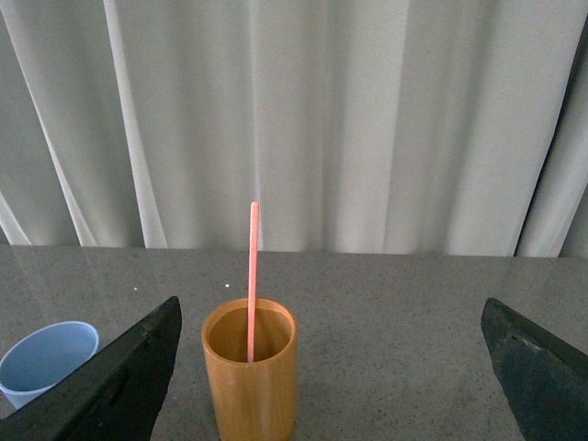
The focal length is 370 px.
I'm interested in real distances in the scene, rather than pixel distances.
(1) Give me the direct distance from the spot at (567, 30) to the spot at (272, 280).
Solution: Close to 51.6 cm.
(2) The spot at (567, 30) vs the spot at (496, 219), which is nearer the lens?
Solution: the spot at (567, 30)
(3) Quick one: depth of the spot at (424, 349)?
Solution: The spot at (424, 349) sits about 45.3 cm away.
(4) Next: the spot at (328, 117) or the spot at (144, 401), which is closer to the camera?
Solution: The spot at (144, 401), by the look of it.
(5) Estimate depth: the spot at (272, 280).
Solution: I'd say 57.5 cm.
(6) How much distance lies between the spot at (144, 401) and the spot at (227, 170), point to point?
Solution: My estimate is 55.9 cm.
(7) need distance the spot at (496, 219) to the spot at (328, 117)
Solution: Best guess: 32.7 cm.
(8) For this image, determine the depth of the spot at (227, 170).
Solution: Roughly 62.0 cm from the viewpoint.
